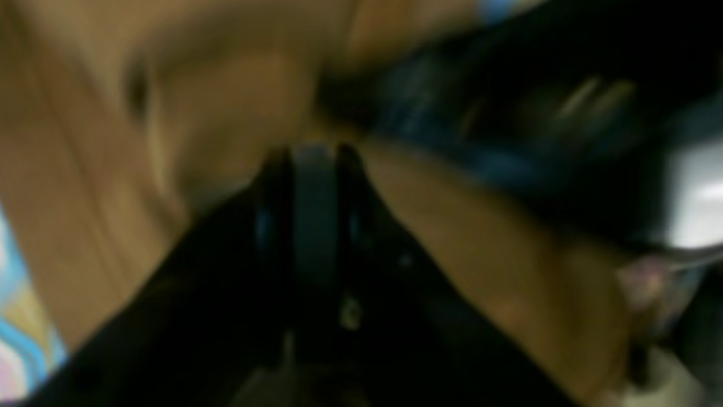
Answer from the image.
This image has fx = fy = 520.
<question>What's the depth to pixel (116, 347)?</question>
<answer>Close to 63 mm.</answer>
<question>depth check: pixel (10, 299) beyond pixel (105, 378)?</question>
<answer>yes</answer>
<question>Depth order question: does pixel (36, 336) come after pixel (307, 178) going away from the camera?</question>
<answer>yes</answer>
<question>Which one is farther, camera-wise: pixel (132, 333) or pixel (19, 253)?</question>
<answer>It's pixel (19, 253).</answer>
